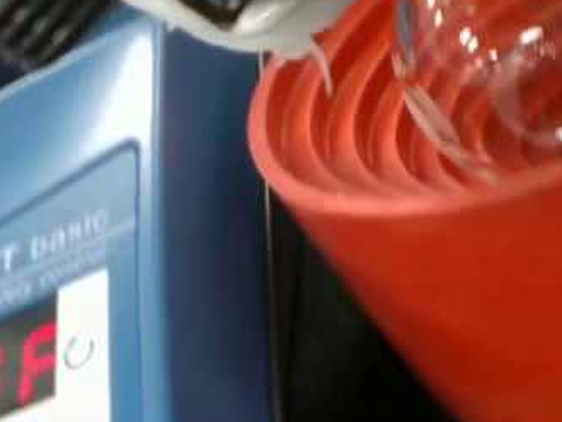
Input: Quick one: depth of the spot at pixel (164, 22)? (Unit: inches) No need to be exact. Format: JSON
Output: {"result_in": 7}
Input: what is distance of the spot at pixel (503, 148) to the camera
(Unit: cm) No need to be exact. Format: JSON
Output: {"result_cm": 15}
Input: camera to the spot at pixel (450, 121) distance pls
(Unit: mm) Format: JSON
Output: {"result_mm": 148}
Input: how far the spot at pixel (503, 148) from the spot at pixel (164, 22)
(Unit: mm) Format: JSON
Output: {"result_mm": 56}
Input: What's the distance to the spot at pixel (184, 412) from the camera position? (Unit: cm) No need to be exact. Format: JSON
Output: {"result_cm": 13}
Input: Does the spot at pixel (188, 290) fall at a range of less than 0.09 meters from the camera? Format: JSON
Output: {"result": false}
